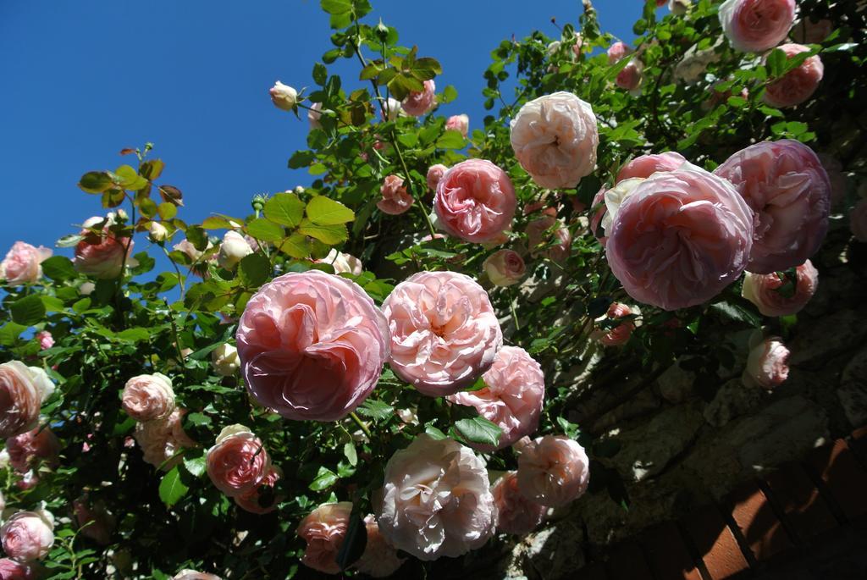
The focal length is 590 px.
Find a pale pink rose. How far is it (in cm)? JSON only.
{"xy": [312, 346], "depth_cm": 39.1}
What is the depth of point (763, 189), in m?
0.47
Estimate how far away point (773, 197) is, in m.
0.47
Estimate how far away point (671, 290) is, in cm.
43.6
